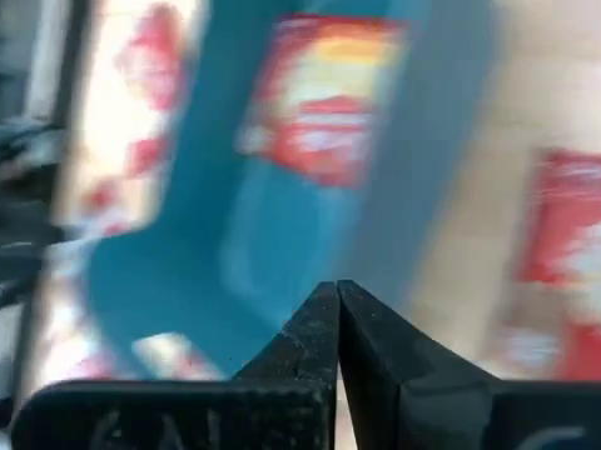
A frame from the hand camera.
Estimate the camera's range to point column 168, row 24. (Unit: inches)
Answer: 16.2in
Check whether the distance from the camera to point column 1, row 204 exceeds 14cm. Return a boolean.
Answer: true
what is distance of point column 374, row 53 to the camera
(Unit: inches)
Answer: 9.4in
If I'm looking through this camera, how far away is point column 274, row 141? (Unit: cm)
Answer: 29.1cm
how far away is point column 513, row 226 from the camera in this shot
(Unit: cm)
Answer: 20.3cm
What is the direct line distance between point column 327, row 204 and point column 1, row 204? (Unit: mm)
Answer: 226mm
